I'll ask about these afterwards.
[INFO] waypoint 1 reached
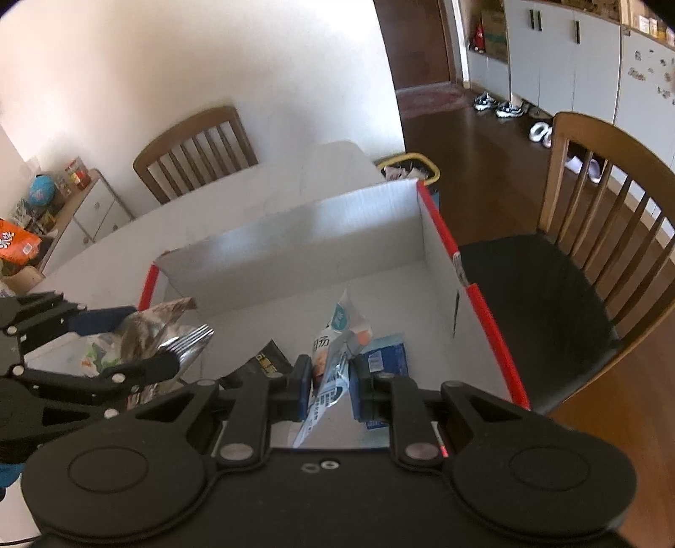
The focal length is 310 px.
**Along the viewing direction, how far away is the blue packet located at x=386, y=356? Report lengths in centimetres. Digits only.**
26.4

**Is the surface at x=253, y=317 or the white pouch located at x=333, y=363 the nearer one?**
white pouch located at x=333, y=363

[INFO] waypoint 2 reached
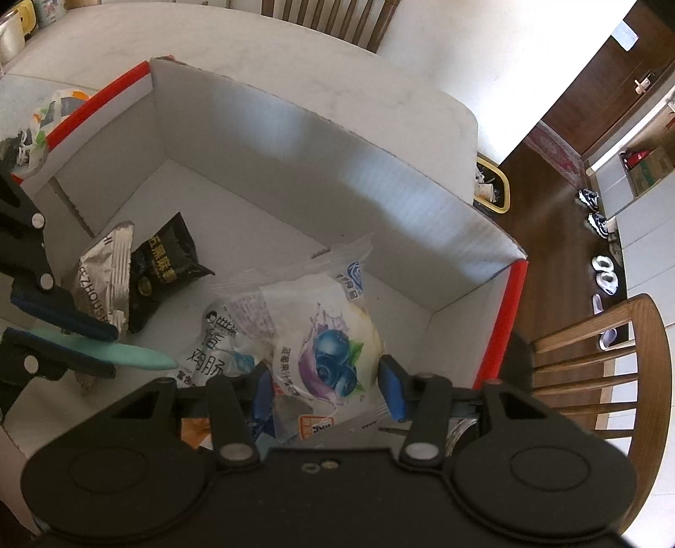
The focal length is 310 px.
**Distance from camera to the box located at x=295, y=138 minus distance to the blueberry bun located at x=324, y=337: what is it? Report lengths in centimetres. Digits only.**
4.0

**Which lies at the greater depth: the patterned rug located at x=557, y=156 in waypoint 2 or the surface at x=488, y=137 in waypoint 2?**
patterned rug located at x=557, y=156 in waypoint 2

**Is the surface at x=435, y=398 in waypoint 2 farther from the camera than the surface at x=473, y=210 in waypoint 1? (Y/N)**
N

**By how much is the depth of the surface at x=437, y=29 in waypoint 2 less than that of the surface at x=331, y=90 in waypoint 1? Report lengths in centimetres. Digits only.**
31.4

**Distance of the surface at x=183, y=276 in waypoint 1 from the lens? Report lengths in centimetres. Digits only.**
30.9

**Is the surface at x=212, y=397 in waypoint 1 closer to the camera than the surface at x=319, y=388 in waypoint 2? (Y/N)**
Y

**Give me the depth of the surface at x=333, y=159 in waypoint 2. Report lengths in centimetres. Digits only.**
16.5

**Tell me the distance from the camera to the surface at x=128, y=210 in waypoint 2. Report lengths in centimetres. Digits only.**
21.6

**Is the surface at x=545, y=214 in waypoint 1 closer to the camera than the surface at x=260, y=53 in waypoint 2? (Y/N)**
N

